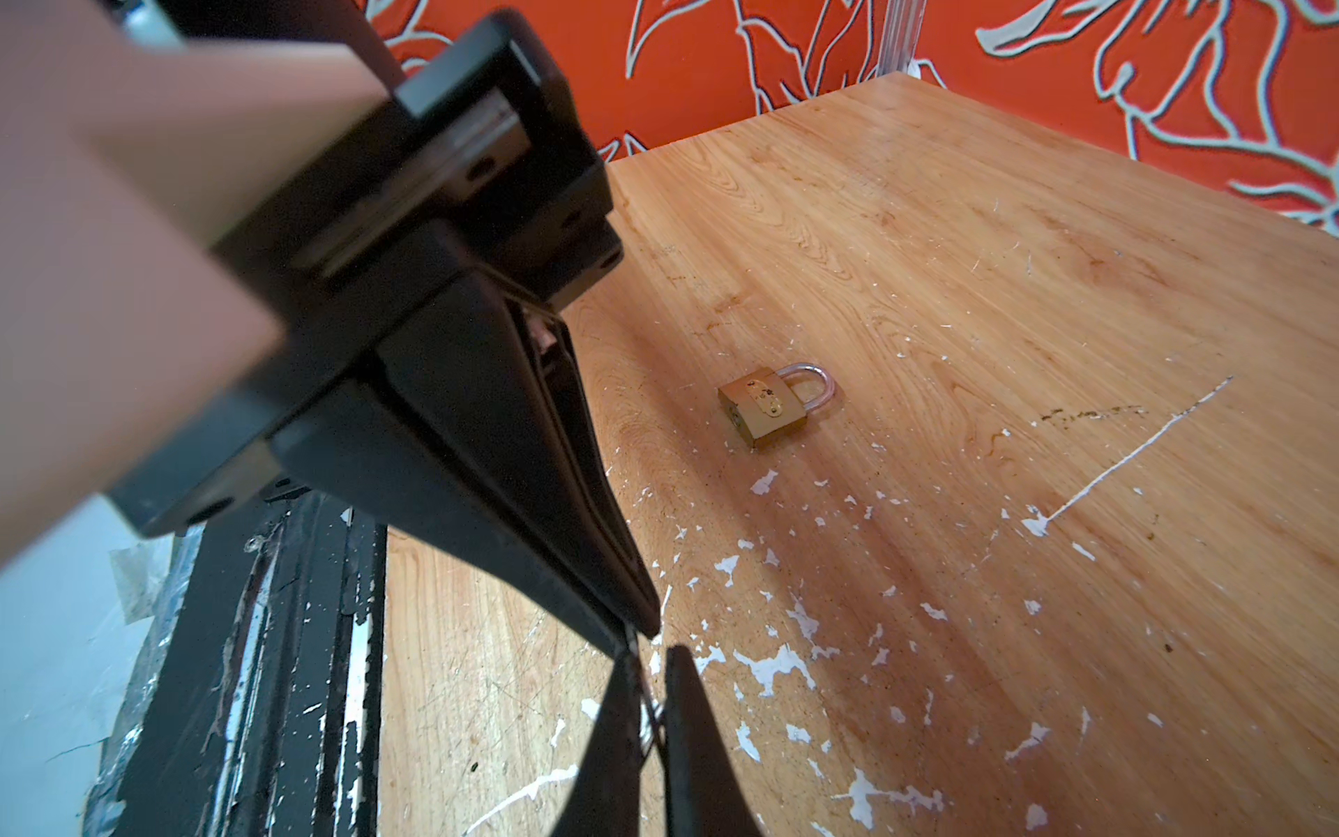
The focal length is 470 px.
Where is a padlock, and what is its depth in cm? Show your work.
Location: (764, 408)
Edges: (766, 368), (795, 429)
Span in the image = √((795 − 766)² + (429 − 368)²) = 68 px
Physical span ≈ 4.6 cm
Depth = focal length × physical span ÷ span in the image = 470 × 4.6 ÷ 68 = 31.8 cm
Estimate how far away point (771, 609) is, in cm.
23.9
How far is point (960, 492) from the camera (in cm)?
26.5
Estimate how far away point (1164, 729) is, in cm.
19.1
